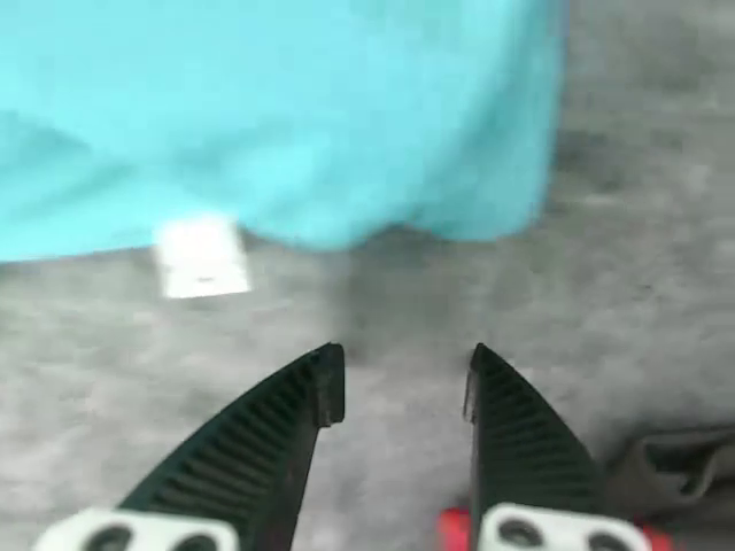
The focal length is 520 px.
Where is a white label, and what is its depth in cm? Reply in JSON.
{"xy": [202, 258], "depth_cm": 11.3}
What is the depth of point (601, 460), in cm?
13.7
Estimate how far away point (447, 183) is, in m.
0.104
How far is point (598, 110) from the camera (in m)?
0.099
